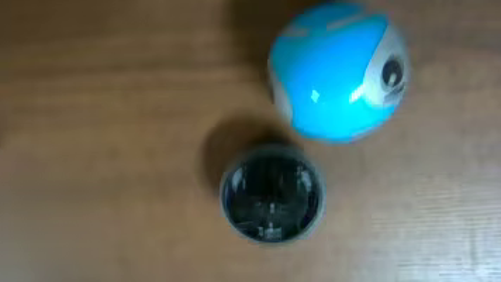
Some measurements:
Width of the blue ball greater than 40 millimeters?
Yes

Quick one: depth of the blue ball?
About 182 millimeters.

